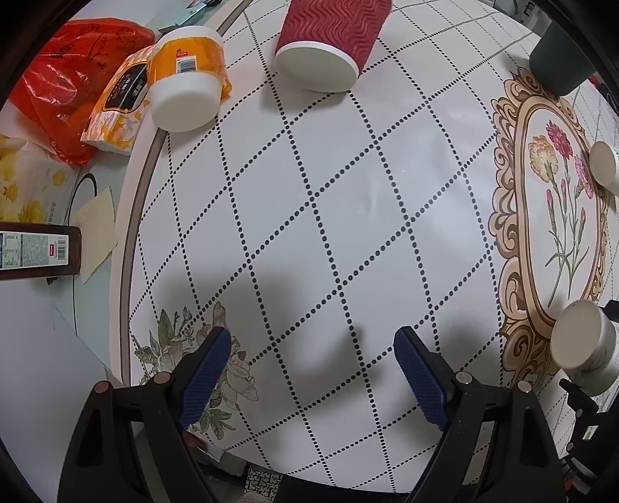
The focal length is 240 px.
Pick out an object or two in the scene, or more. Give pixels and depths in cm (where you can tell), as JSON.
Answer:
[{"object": "patterned table", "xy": [329, 193], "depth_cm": 16.5}, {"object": "red ripple cup", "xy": [329, 41]}, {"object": "red bag", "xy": [69, 78]}, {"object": "orange-and-white cup", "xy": [186, 78], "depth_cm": 12.1}, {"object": "dark green cup", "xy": [561, 61]}]

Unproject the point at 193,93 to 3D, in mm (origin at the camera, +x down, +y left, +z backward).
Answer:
(-129, 89, -130)

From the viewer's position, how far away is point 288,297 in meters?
0.171

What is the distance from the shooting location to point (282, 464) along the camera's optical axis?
17.5cm

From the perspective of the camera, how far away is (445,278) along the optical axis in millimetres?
151

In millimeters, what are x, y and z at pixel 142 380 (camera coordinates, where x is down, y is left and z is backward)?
(140, 201, -205)

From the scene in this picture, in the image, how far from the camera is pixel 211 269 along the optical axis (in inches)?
7.18

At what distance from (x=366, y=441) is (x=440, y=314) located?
0.423 ft

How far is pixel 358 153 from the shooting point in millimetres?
160

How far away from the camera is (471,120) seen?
14.1cm

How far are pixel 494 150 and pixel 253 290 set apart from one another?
23.3cm

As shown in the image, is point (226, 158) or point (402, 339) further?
point (226, 158)

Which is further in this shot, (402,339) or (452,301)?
(452,301)

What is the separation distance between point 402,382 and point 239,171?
211 millimetres

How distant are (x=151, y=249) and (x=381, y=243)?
208 millimetres

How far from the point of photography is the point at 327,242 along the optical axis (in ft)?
0.544

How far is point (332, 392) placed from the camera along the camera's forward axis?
16.7 centimetres
